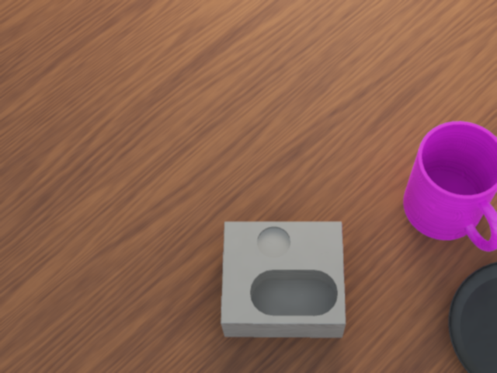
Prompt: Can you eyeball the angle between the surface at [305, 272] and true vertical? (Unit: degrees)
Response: 2

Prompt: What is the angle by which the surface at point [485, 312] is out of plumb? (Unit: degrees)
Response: 90

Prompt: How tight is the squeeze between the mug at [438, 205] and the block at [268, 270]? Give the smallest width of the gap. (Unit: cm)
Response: 8

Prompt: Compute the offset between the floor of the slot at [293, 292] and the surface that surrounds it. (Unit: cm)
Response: 3

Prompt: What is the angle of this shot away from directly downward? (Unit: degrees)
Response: 26

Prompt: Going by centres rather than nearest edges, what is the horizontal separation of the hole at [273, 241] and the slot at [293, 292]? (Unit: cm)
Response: 5

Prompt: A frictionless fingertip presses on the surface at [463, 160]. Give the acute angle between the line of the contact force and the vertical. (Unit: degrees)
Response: 90

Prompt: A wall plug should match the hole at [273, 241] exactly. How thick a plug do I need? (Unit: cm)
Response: 3

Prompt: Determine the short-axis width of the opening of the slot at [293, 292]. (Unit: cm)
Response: 4

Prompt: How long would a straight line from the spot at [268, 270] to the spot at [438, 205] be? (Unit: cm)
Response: 17

